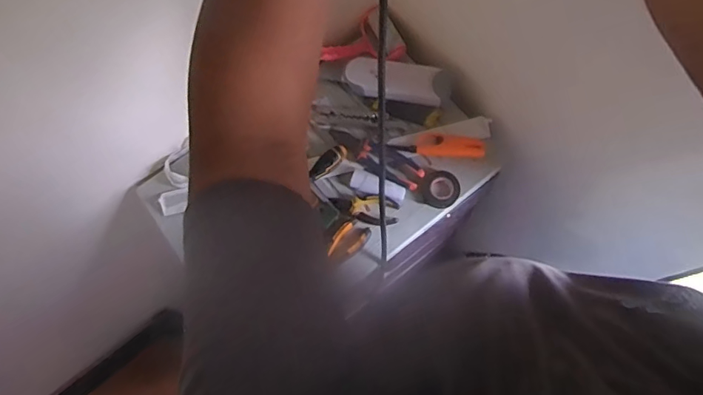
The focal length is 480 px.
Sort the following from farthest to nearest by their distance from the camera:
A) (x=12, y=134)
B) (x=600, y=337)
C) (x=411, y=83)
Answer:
(x=411, y=83)
(x=12, y=134)
(x=600, y=337)

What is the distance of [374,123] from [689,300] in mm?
672

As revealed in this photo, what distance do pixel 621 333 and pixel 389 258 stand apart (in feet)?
1.812

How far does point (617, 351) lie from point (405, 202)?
0.610 metres

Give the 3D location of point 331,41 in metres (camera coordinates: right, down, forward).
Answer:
(-0.040, -0.307, 0.944)

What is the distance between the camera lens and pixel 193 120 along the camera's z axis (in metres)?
0.340

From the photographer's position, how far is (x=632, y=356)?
26.8 cm

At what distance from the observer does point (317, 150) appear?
3.067 ft

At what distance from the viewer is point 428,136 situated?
922 millimetres

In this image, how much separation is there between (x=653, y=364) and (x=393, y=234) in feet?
2.006

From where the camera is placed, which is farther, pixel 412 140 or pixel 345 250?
pixel 412 140

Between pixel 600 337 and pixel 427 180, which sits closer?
pixel 600 337

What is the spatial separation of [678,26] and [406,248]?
57.6cm

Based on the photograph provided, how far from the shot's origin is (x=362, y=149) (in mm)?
886

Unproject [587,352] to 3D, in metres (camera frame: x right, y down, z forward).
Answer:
(0.138, 0.091, 0.281)

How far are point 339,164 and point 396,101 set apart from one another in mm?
165

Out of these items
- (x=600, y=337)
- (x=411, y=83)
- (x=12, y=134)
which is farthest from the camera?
(x=411, y=83)

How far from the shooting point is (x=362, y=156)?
883mm

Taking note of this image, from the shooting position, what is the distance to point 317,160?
89.5 cm

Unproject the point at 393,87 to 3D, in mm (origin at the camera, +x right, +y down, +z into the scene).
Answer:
(78, -206, 899)

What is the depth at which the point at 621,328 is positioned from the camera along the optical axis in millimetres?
297

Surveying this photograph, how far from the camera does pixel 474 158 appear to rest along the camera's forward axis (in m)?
0.901
